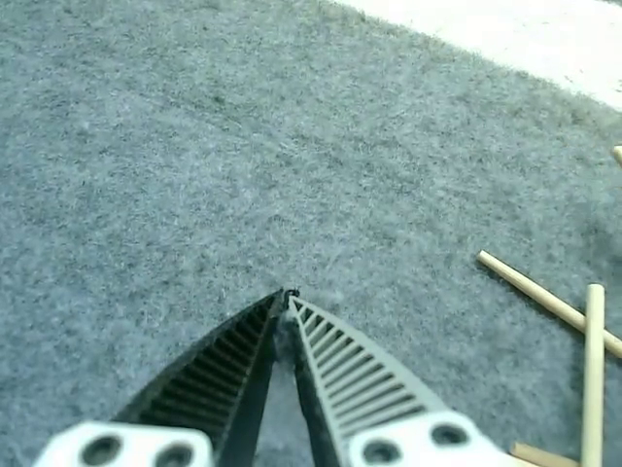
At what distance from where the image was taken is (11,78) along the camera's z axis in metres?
0.212

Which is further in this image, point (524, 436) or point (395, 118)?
point (395, 118)

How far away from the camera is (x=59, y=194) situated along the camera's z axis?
187 millimetres

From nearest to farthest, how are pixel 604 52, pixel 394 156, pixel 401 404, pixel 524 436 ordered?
1. pixel 401 404
2. pixel 524 436
3. pixel 394 156
4. pixel 604 52

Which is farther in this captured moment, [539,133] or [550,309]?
[539,133]

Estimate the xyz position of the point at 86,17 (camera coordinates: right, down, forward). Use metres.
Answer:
(-0.119, -0.114, 0.232)

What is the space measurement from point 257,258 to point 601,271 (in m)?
0.144

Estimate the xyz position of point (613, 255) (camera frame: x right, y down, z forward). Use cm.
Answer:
(13.0, 0.9, 18.8)

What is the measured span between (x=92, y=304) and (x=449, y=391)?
138mm

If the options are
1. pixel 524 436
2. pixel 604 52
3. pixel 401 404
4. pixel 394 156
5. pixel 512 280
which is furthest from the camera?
pixel 604 52

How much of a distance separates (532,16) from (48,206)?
10.56 inches

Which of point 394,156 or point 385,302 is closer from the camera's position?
point 385,302

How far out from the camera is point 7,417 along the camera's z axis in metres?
0.151

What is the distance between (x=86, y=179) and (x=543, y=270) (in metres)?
0.198

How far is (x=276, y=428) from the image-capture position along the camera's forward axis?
154 mm

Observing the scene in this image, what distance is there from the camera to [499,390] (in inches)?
6.41

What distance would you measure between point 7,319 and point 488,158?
0.212 m

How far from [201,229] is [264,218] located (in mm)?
27

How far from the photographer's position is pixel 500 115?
21.7 centimetres

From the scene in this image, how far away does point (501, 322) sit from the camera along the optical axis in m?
0.173

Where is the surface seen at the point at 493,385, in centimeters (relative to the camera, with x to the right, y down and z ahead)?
(6.8, 5.7, 16.4)

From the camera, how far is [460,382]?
16.3 cm

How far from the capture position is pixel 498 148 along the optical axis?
209mm
